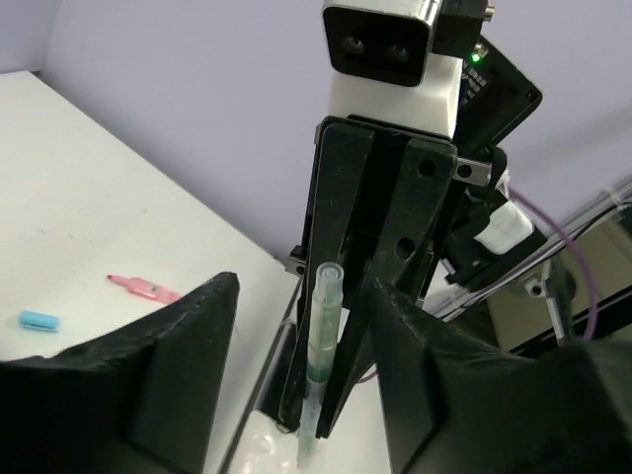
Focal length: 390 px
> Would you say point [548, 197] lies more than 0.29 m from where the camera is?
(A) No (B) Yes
B
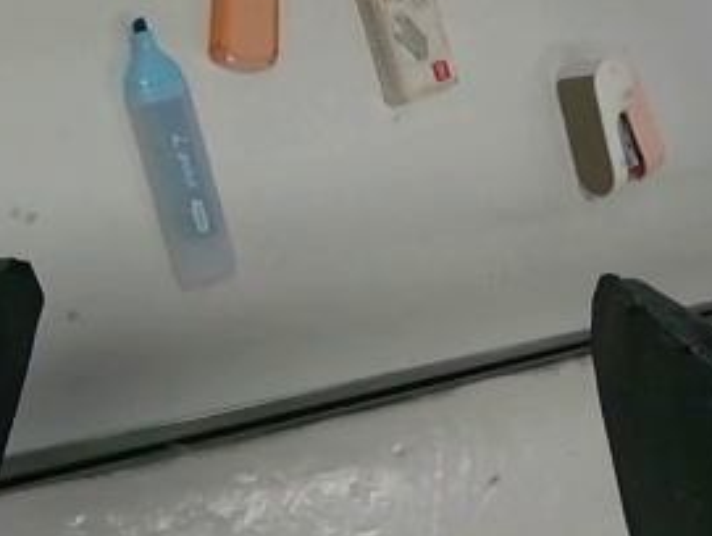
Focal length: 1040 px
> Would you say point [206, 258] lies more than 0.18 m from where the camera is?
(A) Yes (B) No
A
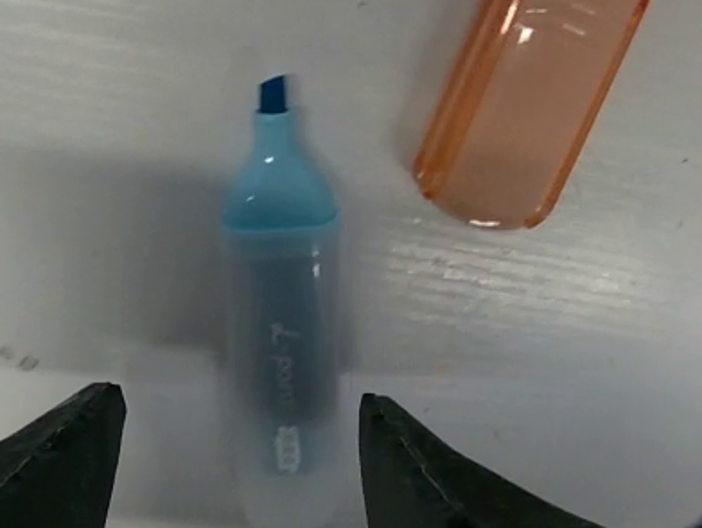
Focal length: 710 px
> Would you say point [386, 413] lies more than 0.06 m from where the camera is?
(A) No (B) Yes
B
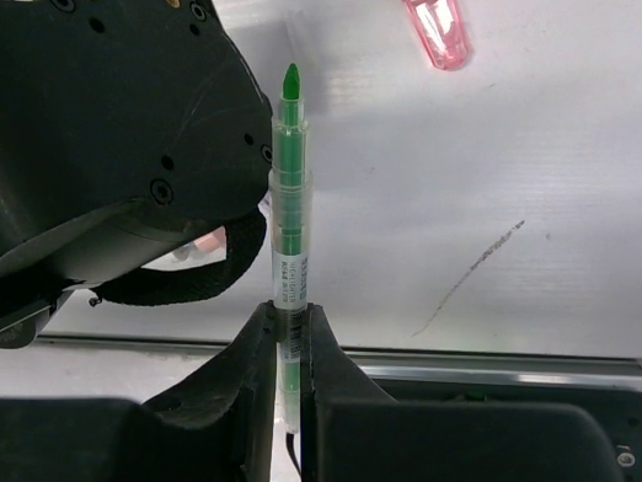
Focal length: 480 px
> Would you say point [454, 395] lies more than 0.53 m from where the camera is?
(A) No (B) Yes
A
